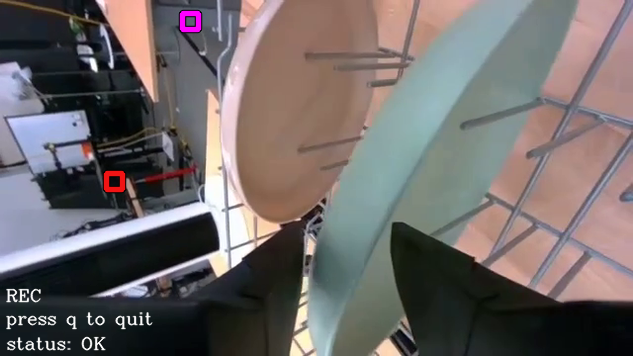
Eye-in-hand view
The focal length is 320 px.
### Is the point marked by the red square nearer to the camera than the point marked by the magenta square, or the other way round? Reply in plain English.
The point marked by the magenta square.

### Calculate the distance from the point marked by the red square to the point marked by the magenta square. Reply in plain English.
8.4 ft

